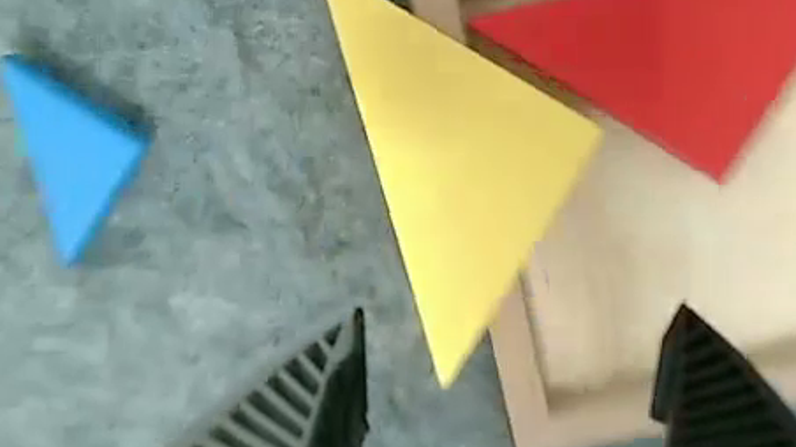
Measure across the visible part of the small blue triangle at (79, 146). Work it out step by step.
Physical size ~ 2.5 cm
Opposite edges: (32, 161), (136, 129)
Size in pixels = sqrt((136 - 32)**2 + (161 - 129)**2) = 109 px
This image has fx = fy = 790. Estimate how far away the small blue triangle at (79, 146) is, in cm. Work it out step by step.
Depth = focal length * physical size / size in pixels = 790 * 2.5 / 109 = 18.1 cm
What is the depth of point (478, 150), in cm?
16.0
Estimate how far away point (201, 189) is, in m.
0.185
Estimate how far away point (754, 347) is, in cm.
19.6
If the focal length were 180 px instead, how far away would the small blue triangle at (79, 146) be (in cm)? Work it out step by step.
Depth = focal length * physical size / size in pixels = 180 * 2.5 / 109 = 4.1 cm
